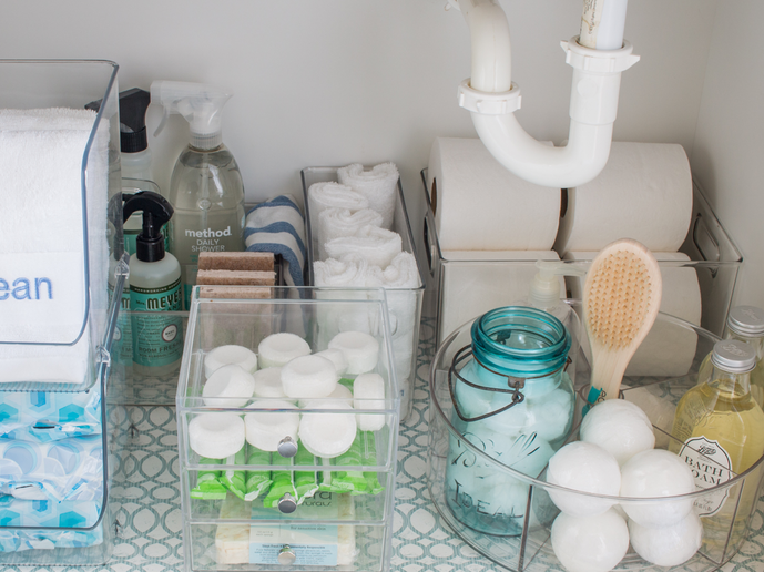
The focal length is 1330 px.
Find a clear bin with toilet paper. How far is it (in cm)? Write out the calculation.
Position in the image: (517, 269)
Endpoints: (428, 276), (734, 283)
Apparent size = √((734 − 428)² + (283 − 276)²) = 306 px
Physical size ≈ 25.7 cm
Depth = focal length × physical size ÷ apparent size = 1330 × 25.7 ÷ 306 = 111.7 cm
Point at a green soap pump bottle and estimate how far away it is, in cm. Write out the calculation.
Position in the image: (153, 290)
Endpoints: (149, 191), (158, 375)
Apparent size = √((158 − 149)² + (375 − 191)²) = 184 px
Physical size ≈ 15.5 cm
Depth = focal length × physical size ÷ apparent size = 1330 × 15.5 ÷ 184 = 112.0 cm
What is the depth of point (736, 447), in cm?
96.5
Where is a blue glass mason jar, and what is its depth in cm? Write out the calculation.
Position in the image: (506, 415)
Endpoints: (484, 530), (528, 308)
Apparent size = √((528 − 484)² + (530 − 308)²) = 226 px
Physical size ≈ 16.7 cm
Depth = focal length × physical size ÷ apparent size = 1330 × 16.7 ÷ 226 = 98.3 cm
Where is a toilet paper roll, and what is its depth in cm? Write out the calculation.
Position in the image: (631, 201)
Endpoints: (556, 238), (690, 171)
Apparent size = √((690 − 556)² + (238 − 171)²) = 150 px
Physical size ≈ 12.8 cm
Depth = focal length × physical size ÷ apparent size = 1330 × 12.8 ÷ 150 = 113.5 cm
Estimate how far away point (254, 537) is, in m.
0.98
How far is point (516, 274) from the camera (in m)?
1.11
